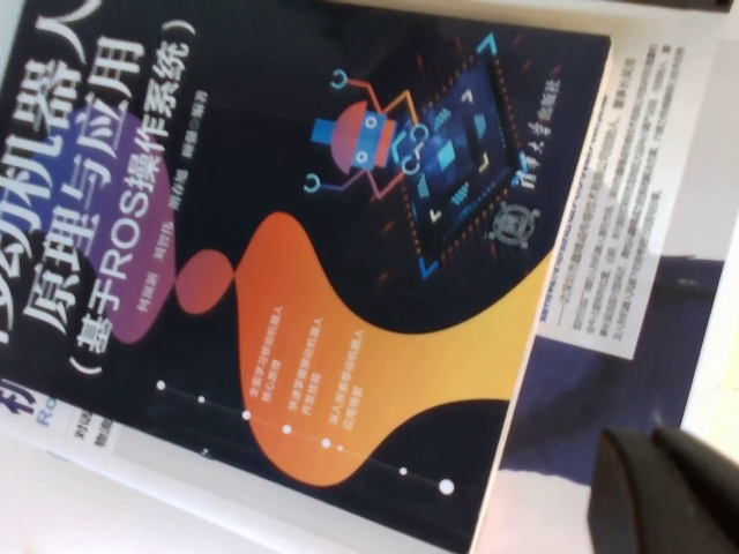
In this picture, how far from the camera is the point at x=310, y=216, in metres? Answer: 0.254 metres.
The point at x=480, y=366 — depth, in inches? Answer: 9.0 inches.
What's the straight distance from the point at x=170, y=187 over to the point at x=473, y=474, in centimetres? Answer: 15.7 centimetres.
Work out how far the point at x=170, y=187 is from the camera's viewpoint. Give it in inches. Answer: 10.8 inches.
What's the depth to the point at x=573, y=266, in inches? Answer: 9.4 inches.
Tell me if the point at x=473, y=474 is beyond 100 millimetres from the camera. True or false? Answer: True.
